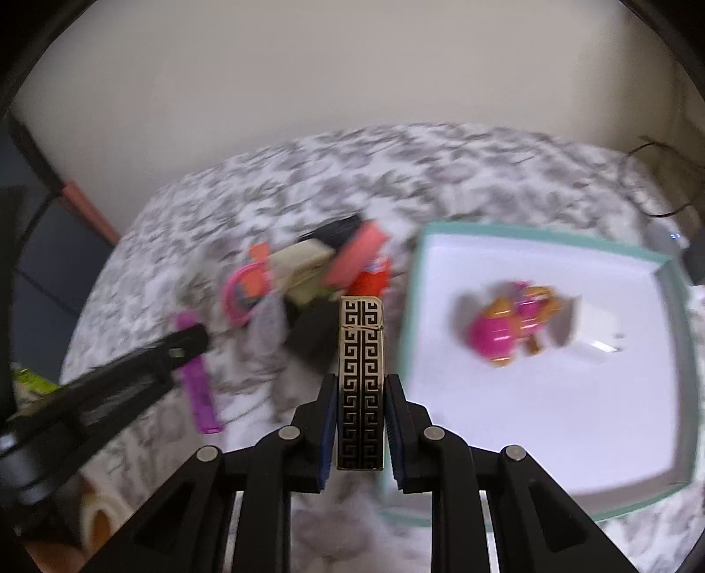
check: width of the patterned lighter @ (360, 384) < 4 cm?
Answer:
yes
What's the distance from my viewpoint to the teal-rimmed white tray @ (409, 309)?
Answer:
19.5 cm
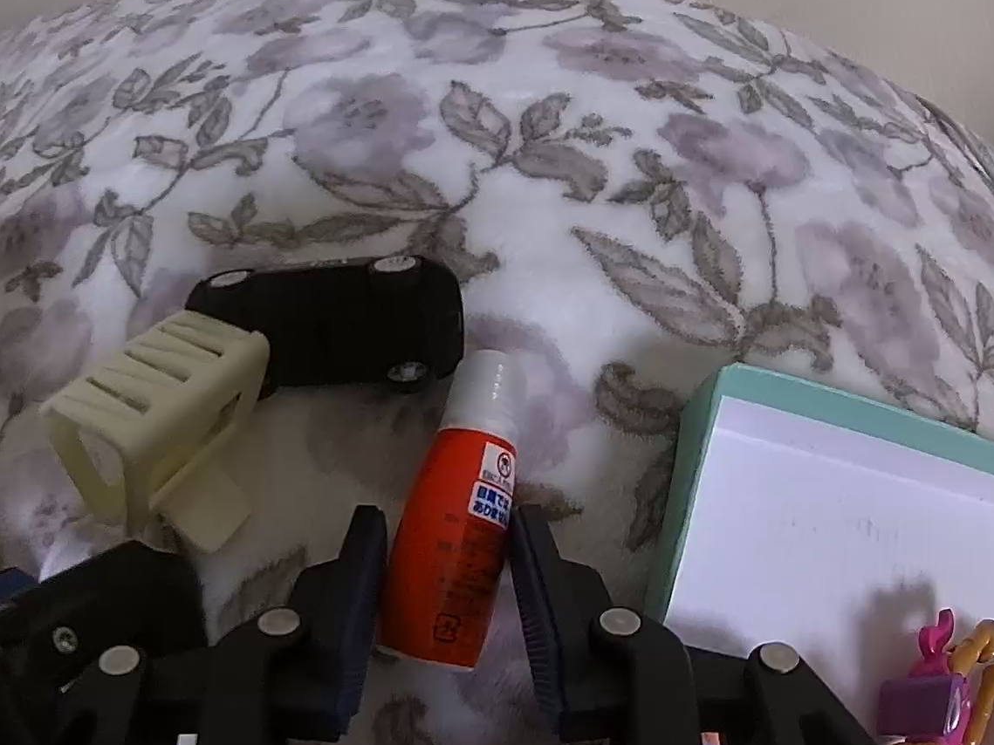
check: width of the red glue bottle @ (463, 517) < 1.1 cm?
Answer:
no
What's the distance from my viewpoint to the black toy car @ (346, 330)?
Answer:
12.8 cm
